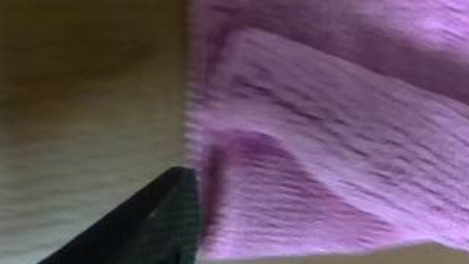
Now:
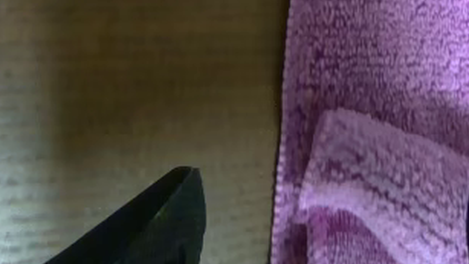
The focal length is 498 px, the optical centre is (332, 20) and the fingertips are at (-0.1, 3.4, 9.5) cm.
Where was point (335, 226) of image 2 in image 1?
[252, 148]
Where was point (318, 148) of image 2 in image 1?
[226, 69]
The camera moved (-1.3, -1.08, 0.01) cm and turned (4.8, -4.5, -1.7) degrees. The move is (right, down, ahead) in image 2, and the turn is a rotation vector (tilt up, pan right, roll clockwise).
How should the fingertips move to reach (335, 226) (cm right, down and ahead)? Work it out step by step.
In image 1: (252, 148)
Lens distortion: small
With the camera's turn undone = (252, 148) rotated by (-4.8, 4.5, 1.7) degrees = (286, 190)
Shift in x = 286 - 335 = -49 px
Pixels from centre = 286 - 332 = -46 px
Depth = (focal length * move right - pixels from centre * move ahead) / shift = (498 * (-1.3) - (-46) * 0.01) / (-49) = (-647.4 - (-0.46)) / (-49) = -646.94 / (-49) = 13.2 cm
Right of the camera = (x - centre x) * depth / focal length = (335 - 332) * 13.2 / 498 = 0.1 cm
Down from the camera = (y - centre y) * depth / focal length = (226 - 20) * 13.2 / 498 = 5.5 cm
Offset = (right, down, depth) - fingertips = (0.1, 5.5, 13.2) - (-0.1, 3.4, 9.5) = (0.2, 2.1, 3.7) cm
Between the fingers? no
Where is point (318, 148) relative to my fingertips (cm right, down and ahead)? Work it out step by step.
In image 1: (226, 69)
Lens distortion: small
With the camera's turn undone = (226, 69) rotated by (-4.8, 4.5, 1.7) degrees = (263, 108)
Shift in x = 263 - 318 = -55 px
Pixels from centre = 263 - 332 = -69 px
Depth = (focal length * move right - pixels from centre * move ahead) / shift = (498 * (-1.3) - (-69) * 0.01) / (-55) = (-647.4 - (-0.69)) / (-55) = -646.71 / (-55) = 11.8 cm
Right of the camera = (x - centre x) * depth / focal length = (318 - 332) * 11.8 / 498 = -0.3 cm
Down from the camera = (y - centre y) * depth / focal length = (148 - 20) * 11.8 / 498 = 3.0 cm
Offset = (right, down, depth) - fingertips = (-0.3, 3.0, 11.8) - (-0.1, 3.4, 9.5) = (-0.2, -0.4, 2.3) cm
Between the fingers? no
